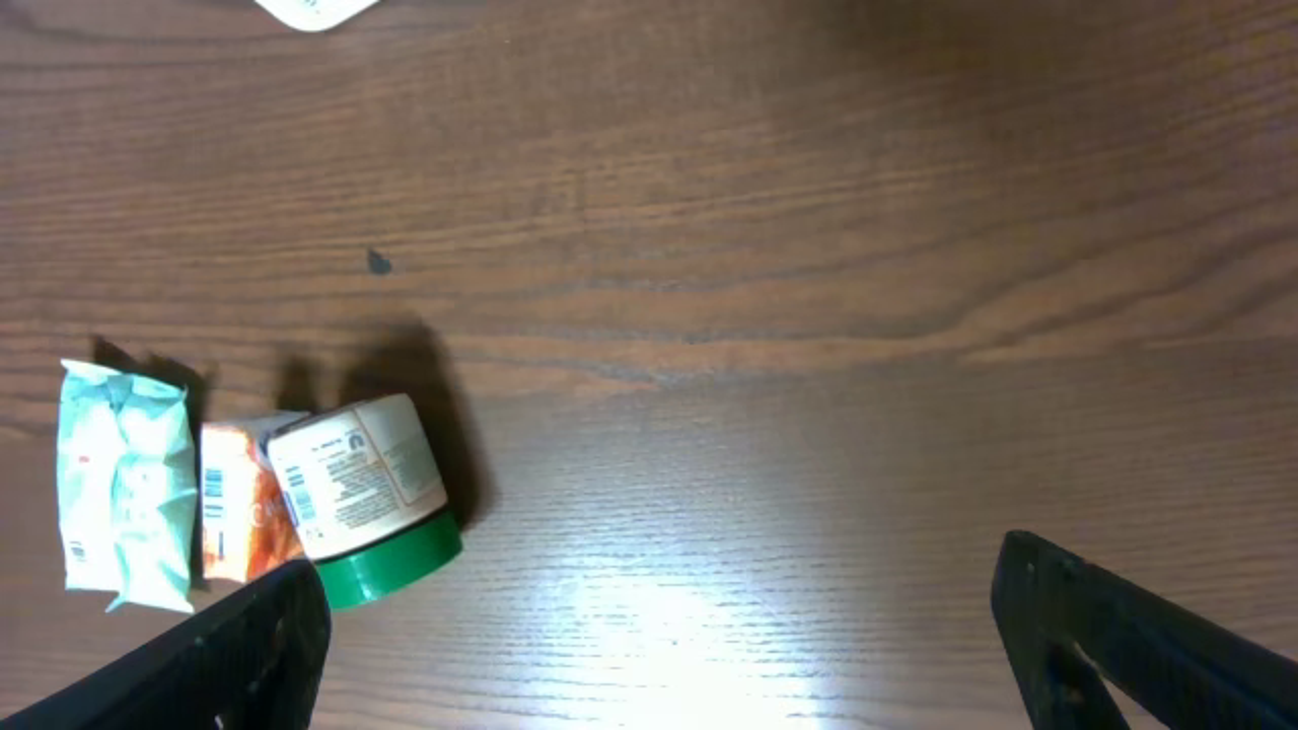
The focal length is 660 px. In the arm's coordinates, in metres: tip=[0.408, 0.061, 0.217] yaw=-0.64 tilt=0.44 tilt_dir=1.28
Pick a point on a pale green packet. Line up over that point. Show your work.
Pale green packet: at (128, 495)
Where the gripper would land: (721, 428)
Offset right in the image ~ -0.310 m
Offset up in the image ~ -0.040 m
Image right, in the arm's axes = (cos(yaw), sin(yaw)) = (cos(-0.64), sin(-0.64)) = (0.802, -0.597)
Image up, in the arm's axes = (-sin(yaw), cos(yaw)) = (0.597, 0.802)
Move = offset right * image right + offset up * image up = -0.310 * (0.802, -0.597) + (-0.040) * (0.597, 0.802) = (-0.273, 0.153) m
Goal = tip + move = (0.408, 0.061) + (-0.273, 0.153) = (0.135, 0.214) m
Distance to move = sqrt((-0.273)**2 + 0.153**2) = 0.313 m
Lined up already (within 0.02 m)? 0.313 >= 0.02, so no
